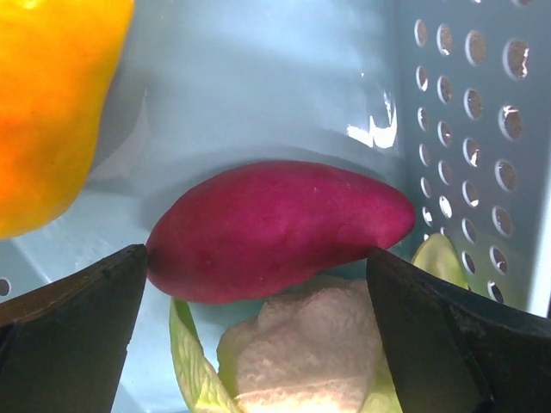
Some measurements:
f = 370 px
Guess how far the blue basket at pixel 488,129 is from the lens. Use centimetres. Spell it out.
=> ten centimetres
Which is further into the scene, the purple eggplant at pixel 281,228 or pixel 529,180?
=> the purple eggplant at pixel 281,228
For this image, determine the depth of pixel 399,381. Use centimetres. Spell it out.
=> twelve centimetres
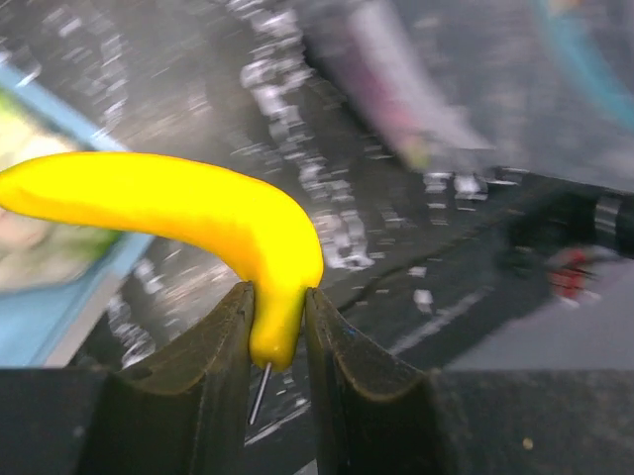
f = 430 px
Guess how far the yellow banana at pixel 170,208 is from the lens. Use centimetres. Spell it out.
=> seventeen centimetres
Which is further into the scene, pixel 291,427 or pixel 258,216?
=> pixel 291,427
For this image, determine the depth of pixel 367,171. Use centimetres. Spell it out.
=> forty-three centimetres
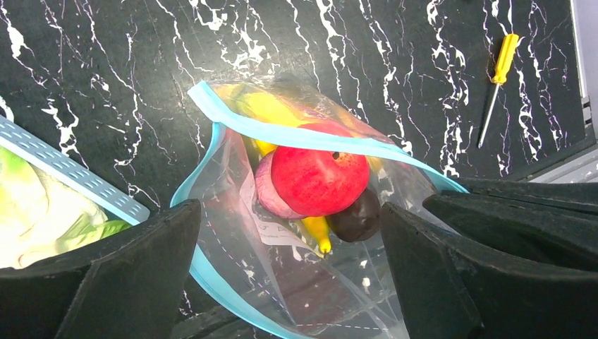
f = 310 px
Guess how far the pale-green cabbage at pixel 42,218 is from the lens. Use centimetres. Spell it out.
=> twenty-five centimetres
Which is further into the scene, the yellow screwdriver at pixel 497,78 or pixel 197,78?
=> the yellow screwdriver at pixel 497,78
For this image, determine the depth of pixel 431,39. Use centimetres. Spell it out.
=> forty-one centimetres
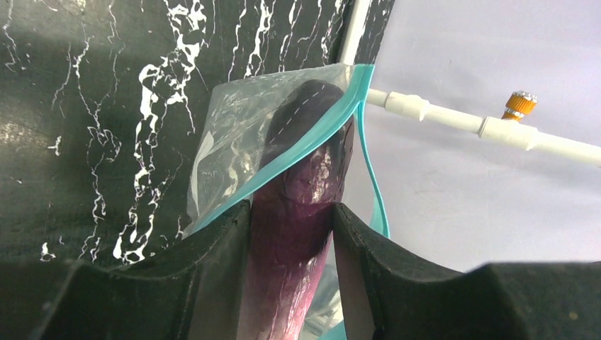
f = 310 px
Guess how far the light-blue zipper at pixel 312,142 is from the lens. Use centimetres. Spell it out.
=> thirteen centimetres
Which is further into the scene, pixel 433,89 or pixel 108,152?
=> pixel 433,89
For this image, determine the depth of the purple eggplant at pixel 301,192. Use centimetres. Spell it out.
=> thirteen centimetres
